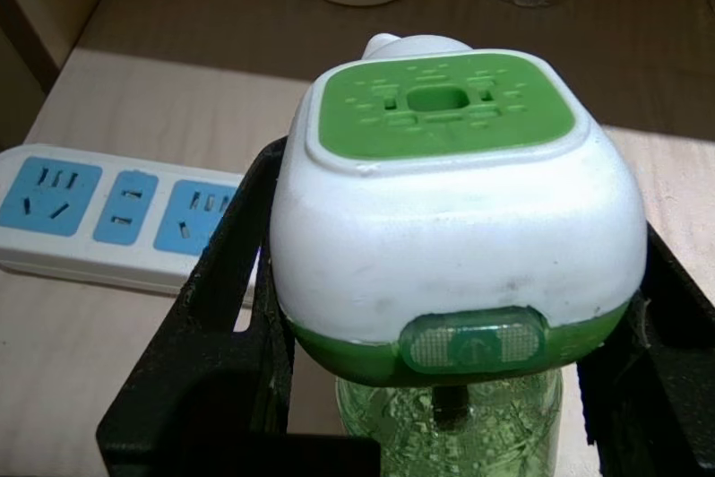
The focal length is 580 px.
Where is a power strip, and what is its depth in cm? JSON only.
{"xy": [94, 217], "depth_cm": 26.4}
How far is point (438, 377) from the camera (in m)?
0.071
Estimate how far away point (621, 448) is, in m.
0.077
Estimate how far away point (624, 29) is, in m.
0.379
